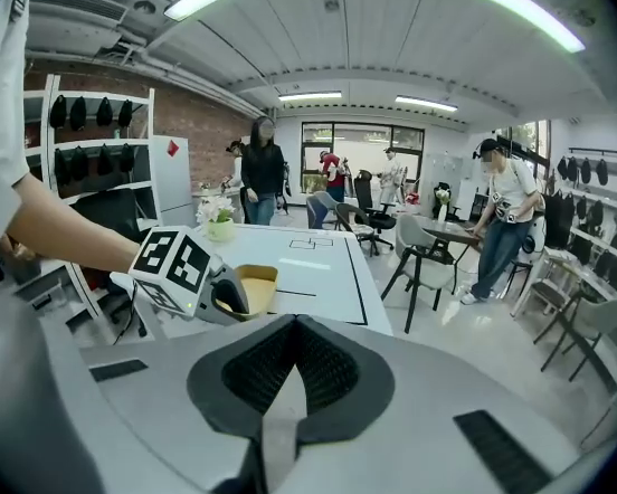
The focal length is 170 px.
Input: Find any container. Give the pixel, then the depth in feet.
Output: (255, 286), 1.3 feet
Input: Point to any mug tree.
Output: No mug tree in view, so I can't say.
Input: Need the farther of the surface at (419, 304) and the surface at (367, 130) from the camera. Reply in plain English.
Output: Comparing the surface at (419, 304) with the surface at (367, 130), the object at greater depth is the surface at (367, 130).
Input: The surface at (354, 91) and the surface at (190, 190): distance? Reply in plain English.
Output: The actual distance between the surface at (354, 91) and the surface at (190, 190) is close to 12.2 feet.
